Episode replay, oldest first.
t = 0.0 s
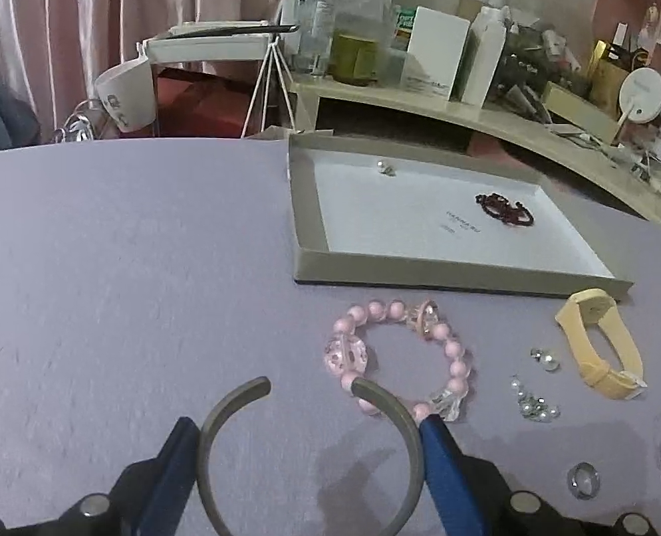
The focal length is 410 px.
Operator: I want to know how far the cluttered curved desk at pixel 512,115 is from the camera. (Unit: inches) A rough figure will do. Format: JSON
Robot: {"result_in": 33}
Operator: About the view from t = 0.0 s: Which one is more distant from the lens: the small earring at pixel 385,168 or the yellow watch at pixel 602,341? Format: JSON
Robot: {"result": "small earring"}
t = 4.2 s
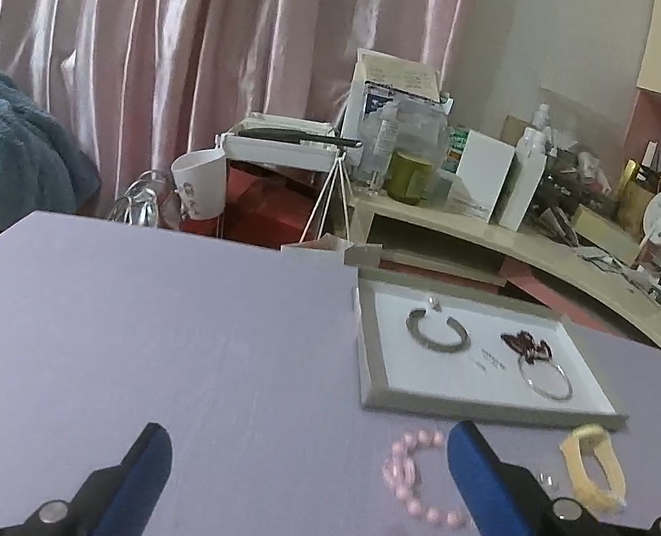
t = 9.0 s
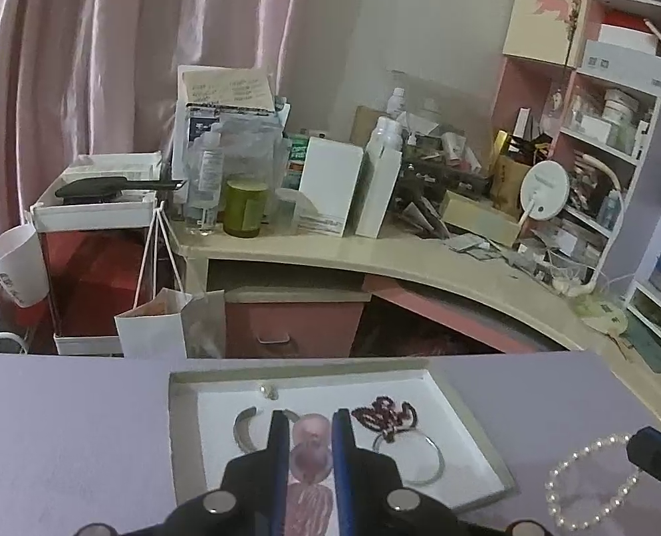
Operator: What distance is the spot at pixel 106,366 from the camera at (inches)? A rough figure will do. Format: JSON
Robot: {"result_in": 15}
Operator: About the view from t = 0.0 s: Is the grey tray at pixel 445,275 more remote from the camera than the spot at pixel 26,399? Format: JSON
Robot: {"result": true}
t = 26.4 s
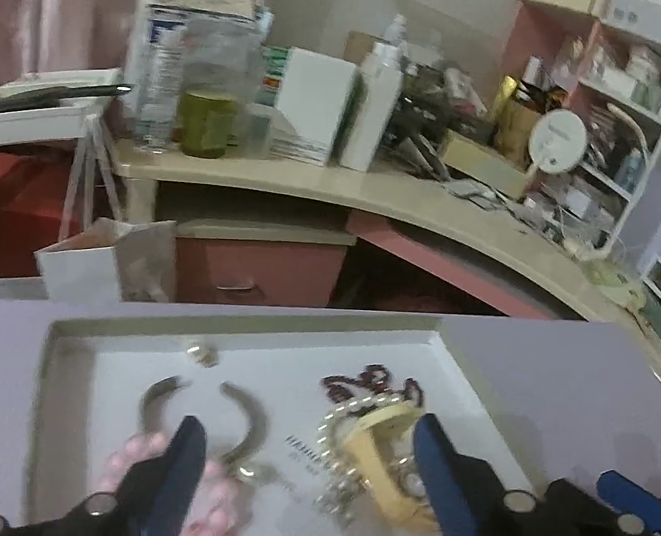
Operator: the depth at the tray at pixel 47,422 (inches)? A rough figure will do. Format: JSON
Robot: {"result_in": 7}
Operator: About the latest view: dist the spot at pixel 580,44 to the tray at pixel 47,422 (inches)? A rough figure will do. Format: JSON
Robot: {"result_in": 46}
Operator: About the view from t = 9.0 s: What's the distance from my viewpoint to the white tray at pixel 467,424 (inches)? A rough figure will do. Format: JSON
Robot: {"result_in": 16}
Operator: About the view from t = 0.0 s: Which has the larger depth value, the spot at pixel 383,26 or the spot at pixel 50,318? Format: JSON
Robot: {"result": "spot at pixel 383,26"}
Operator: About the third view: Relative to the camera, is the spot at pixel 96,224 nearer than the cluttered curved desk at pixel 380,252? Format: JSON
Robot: {"result": true}
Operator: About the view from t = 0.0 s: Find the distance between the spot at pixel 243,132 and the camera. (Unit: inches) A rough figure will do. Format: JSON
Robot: {"result_in": 26}
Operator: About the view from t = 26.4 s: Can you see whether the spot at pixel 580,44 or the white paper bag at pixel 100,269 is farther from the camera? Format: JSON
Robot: {"result": "spot at pixel 580,44"}
